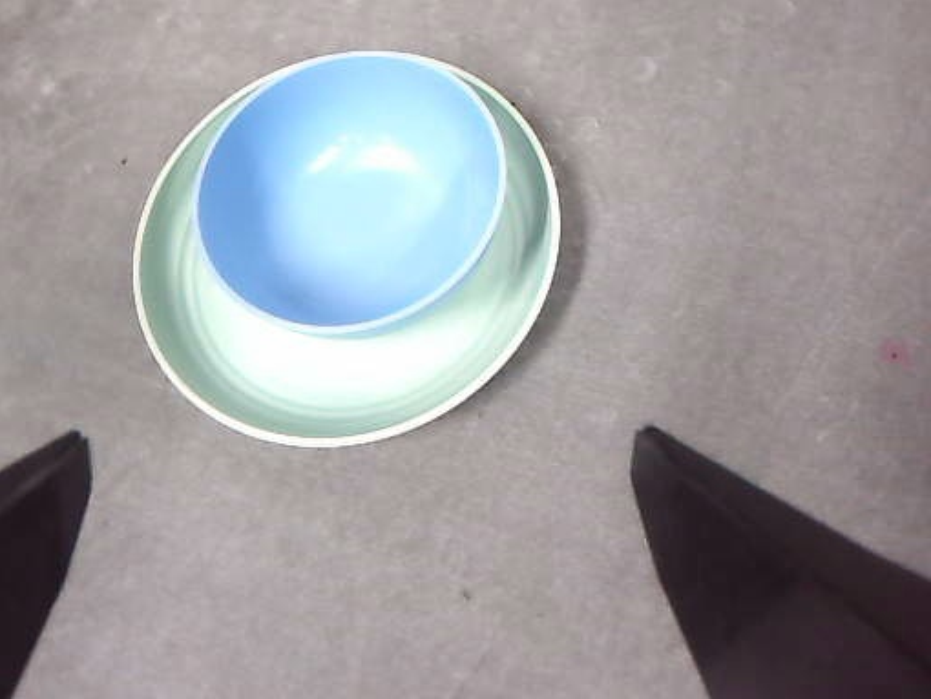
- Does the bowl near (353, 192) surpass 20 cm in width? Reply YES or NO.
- NO
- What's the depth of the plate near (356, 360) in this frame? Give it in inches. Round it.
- 15 in
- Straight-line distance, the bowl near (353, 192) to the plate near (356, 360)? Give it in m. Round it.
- 0.09 m
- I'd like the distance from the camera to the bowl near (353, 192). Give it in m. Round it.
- 0.41 m
